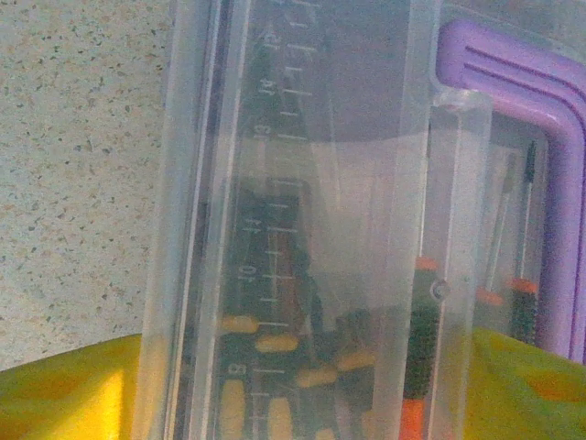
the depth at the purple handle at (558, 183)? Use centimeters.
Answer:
From where the picture was taken, the purple handle at (558, 183) is about 11.3 cm away.
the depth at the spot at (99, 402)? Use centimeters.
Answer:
From where the picture was taken, the spot at (99, 402) is about 6.2 cm away.
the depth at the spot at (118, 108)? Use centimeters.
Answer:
From where the picture was taken, the spot at (118, 108) is about 18.8 cm away.
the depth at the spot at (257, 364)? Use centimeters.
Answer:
From where the picture was taken, the spot at (257, 364) is about 6.6 cm away.
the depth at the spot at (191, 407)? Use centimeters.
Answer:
From where the picture was taken, the spot at (191, 407) is about 6.2 cm away.
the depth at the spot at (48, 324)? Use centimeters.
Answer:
From where the picture was taken, the spot at (48, 324) is about 18.5 cm away.
